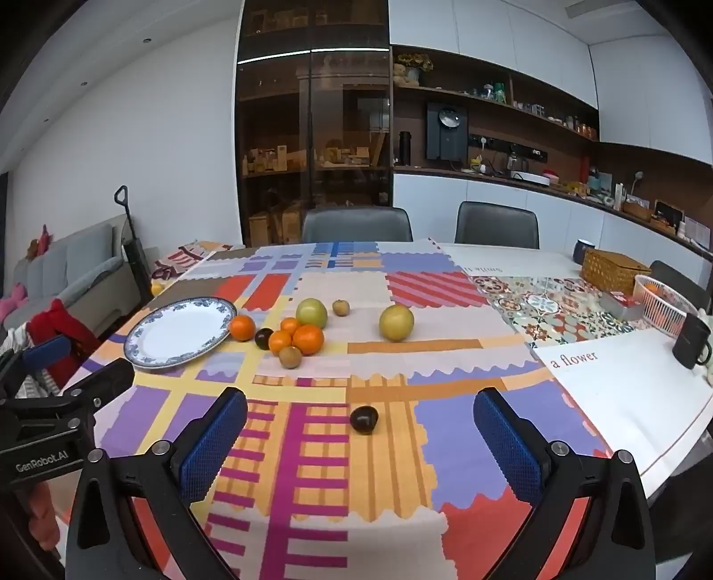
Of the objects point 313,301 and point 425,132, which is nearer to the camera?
point 313,301

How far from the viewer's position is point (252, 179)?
1329mm

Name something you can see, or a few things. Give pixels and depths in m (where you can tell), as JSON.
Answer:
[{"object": "wicker basket", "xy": [613, 268]}, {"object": "green fruit", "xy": [311, 311], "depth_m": 0.392}, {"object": "blue-rimmed white plate", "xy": [181, 333], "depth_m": 0.389}, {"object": "lone dark plum", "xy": [363, 420], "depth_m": 0.242}, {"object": "white plastic basket", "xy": [664, 304]}, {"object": "yellow-green fruit", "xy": [395, 322], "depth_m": 0.367}]

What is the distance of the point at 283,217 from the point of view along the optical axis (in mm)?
1490

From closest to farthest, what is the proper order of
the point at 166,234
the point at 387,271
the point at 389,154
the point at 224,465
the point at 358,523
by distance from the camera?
the point at 358,523 → the point at 224,465 → the point at 387,271 → the point at 389,154 → the point at 166,234

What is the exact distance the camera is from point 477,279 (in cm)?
59.4

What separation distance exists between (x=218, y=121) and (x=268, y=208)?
0.784 m

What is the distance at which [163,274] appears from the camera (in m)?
1.266

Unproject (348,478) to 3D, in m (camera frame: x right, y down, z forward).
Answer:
(-0.011, 0.147, 0.203)

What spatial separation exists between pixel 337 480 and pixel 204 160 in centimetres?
198.3

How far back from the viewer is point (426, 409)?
27.3 centimetres

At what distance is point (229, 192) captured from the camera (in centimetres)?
157.8

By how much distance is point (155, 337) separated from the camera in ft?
1.216

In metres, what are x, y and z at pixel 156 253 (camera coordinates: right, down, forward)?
(-1.620, -0.429, 1.710)

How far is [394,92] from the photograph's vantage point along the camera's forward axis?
1224 mm

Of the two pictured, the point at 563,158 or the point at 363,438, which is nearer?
the point at 363,438

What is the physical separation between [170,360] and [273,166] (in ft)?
4.420

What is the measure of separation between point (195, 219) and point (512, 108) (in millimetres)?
2240
